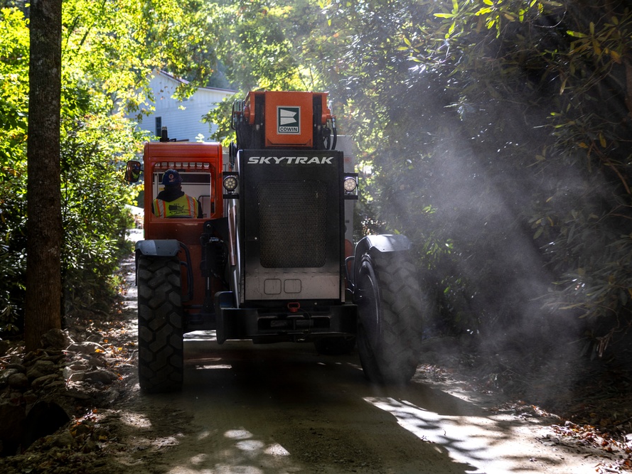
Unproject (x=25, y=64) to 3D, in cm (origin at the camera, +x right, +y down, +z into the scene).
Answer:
(-531, -315, 1229)

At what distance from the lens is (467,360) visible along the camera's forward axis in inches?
331

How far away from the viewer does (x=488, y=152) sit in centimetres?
767

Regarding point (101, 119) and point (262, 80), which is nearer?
point (101, 119)

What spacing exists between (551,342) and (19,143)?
810 cm

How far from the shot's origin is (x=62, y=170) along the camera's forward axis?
10.9m

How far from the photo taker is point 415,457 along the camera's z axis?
16.4ft

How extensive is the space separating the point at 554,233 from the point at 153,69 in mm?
21690

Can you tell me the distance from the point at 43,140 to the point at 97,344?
3.02m

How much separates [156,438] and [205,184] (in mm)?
4590

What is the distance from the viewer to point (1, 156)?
384 inches

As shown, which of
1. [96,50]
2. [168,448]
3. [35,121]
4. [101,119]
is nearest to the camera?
[168,448]

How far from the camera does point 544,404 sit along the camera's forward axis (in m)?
6.52

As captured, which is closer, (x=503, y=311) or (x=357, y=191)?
(x=503, y=311)

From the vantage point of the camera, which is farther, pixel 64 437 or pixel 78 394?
pixel 78 394

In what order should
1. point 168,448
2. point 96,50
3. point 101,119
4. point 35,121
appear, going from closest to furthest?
1. point 168,448
2. point 35,121
3. point 101,119
4. point 96,50

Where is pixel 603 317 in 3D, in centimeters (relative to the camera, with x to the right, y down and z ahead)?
(272, 76, 643)

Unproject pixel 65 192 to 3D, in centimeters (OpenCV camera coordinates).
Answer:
(-411, -73, 1105)

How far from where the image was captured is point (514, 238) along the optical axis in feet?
25.0

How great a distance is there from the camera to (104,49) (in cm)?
1851

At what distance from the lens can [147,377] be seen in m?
6.63

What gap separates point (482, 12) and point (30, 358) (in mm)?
6124

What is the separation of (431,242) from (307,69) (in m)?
10.4
